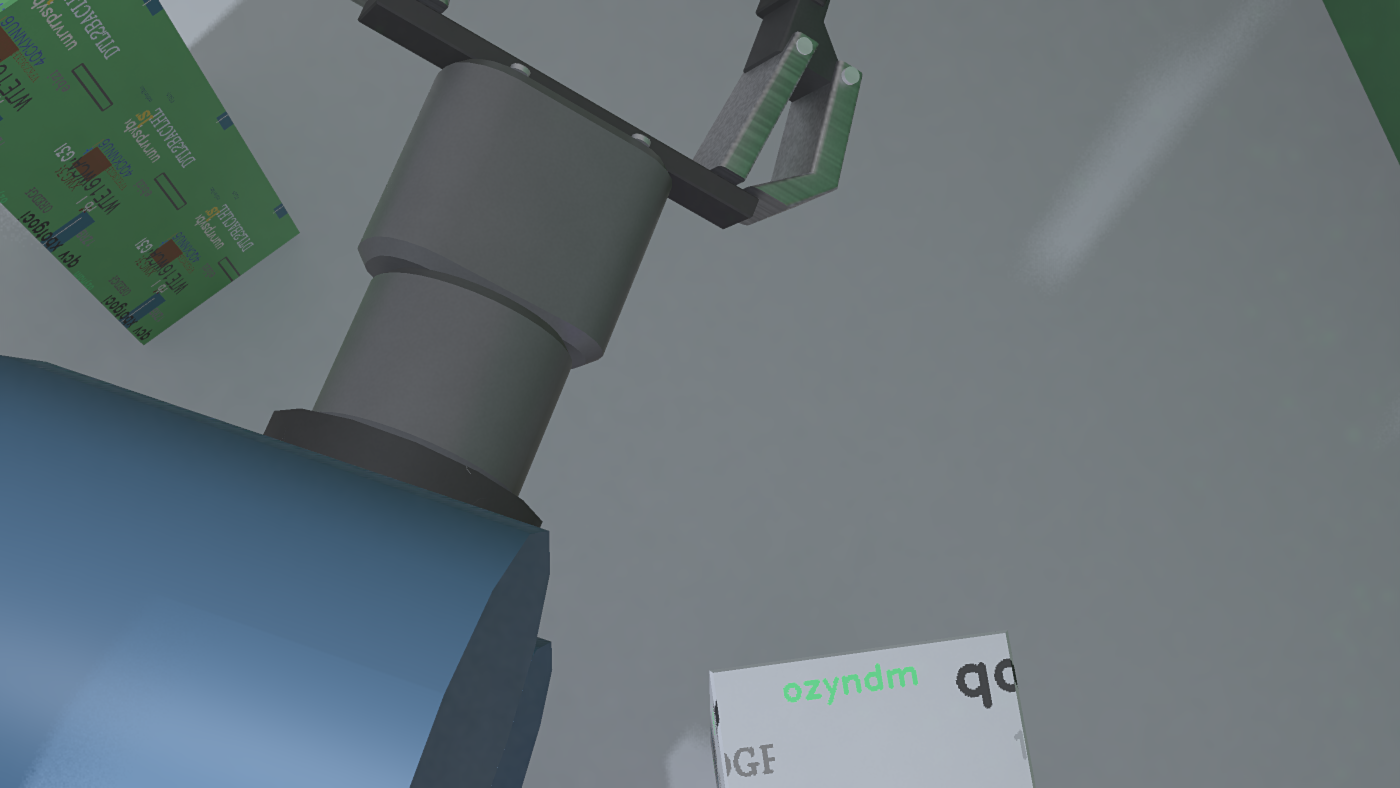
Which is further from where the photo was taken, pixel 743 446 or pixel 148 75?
pixel 743 446

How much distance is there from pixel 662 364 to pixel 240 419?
15.0 centimetres

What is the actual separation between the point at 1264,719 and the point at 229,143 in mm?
390

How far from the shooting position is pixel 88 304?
0.682 m

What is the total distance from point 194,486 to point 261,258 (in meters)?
0.404

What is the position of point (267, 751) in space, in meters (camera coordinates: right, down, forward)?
(-0.062, 0.051, 0.273)

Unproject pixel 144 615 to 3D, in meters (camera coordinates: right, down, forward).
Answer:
(-0.081, 0.032, 0.278)

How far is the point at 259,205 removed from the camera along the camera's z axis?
649 millimetres

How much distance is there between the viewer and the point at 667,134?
69.8cm

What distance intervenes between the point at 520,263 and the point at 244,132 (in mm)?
298

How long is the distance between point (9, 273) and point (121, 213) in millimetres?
117

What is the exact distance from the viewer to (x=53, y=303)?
682 millimetres

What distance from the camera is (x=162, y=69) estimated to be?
54.1cm

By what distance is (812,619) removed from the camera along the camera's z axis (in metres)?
0.650

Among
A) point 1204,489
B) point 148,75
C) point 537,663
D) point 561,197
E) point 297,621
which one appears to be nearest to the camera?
point 297,621

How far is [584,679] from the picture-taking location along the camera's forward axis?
64.5 centimetres

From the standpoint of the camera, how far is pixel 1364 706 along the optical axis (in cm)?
64.1

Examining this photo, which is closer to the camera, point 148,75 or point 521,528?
point 521,528

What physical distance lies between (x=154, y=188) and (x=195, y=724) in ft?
1.152

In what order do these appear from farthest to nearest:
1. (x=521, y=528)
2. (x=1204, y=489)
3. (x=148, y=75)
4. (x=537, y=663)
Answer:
(x=1204, y=489)
(x=148, y=75)
(x=537, y=663)
(x=521, y=528)

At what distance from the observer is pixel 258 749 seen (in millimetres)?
273

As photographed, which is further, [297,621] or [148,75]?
[148,75]

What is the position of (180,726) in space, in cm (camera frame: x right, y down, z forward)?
(-7.5, 4.8, 27.4)
